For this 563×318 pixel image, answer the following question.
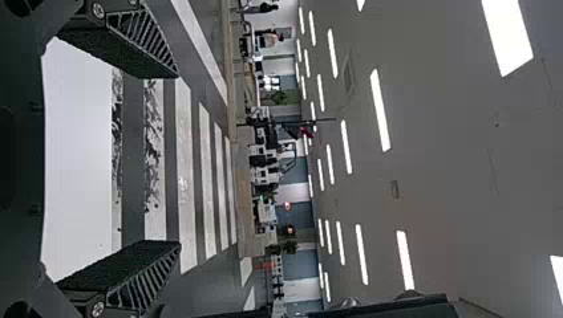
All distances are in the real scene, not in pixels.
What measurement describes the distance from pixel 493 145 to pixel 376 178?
2783 mm

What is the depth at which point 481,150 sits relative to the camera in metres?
2.29

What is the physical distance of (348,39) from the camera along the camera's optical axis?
5796 mm

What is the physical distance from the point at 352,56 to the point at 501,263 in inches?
177.32

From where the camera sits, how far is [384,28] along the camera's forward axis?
157.77 inches

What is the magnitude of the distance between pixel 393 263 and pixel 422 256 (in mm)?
1083

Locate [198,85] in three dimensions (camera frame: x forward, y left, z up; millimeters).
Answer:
(4274, 1299, 1076)

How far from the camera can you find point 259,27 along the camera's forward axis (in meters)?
10.93

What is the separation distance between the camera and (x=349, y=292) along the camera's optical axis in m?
7.70

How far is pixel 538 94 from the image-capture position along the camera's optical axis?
5.659ft

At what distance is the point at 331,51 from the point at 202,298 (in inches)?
242.79

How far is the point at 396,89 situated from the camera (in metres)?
3.80

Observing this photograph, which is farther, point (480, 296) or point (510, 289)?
point (480, 296)

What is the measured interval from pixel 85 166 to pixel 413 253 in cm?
393.3

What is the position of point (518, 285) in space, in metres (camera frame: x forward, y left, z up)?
(2.036, -1.654, -0.913)

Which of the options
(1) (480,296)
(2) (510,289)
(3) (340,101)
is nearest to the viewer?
(2) (510,289)

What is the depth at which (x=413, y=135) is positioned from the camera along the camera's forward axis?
135.08 inches

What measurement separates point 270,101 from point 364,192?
8106 mm

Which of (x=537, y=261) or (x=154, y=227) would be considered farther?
(x=154, y=227)

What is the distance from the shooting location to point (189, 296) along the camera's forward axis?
307.2 cm

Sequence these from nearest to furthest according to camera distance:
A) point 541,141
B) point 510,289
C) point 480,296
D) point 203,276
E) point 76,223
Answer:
point 76,223 < point 541,141 < point 510,289 < point 480,296 < point 203,276

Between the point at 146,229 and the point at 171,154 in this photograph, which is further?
the point at 171,154

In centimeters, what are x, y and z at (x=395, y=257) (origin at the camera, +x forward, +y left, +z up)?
(437.0, -165.8, -152.6)
